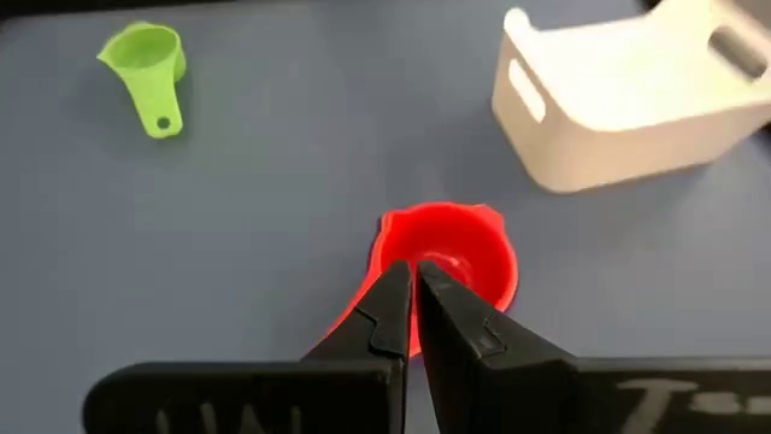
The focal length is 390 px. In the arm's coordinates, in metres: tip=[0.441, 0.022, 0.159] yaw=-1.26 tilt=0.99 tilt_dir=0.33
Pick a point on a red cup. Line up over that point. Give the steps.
Red cup: at (464, 252)
Where the gripper would land: (408, 397)
Error right in the image ≈ 0.036 m
Error up in the image ≈ 0.076 m
Image right, in the arm's axes = (cos(yaw), sin(yaw)) = (cos(-1.26), sin(-1.26)) = (0.306, -0.952)
Image up, in the arm's axes = (-sin(yaw), cos(yaw)) = (0.952, 0.306)
Move = error right * image right + error up * image up = 0.036 * (0.306, -0.952) + 0.076 * (0.952, 0.306) = (0.083, -0.011) m
New position = tip + move = (0.441, 0.022) + (0.083, -0.011) = (0.524, 0.011) m
Distance to move = sqrt(0.083^2 + (-0.011)^2) = 0.084 m
Lined up before moving (within 0.02 m)? 0.084 >= 0.02, so no
